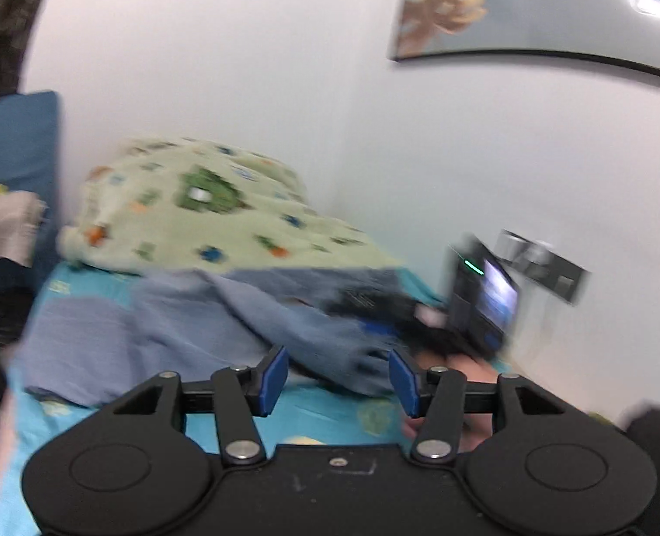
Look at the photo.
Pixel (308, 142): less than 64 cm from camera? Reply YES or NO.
NO
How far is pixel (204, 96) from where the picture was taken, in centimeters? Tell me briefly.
Looking through the camera, pixel (204, 96) is about 108.0 cm away.
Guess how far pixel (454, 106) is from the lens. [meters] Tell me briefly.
Pixel (454, 106) sits 0.853 m from the camera.
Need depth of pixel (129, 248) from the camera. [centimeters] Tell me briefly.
The camera sees pixel (129, 248) at a depth of 63.4 cm.
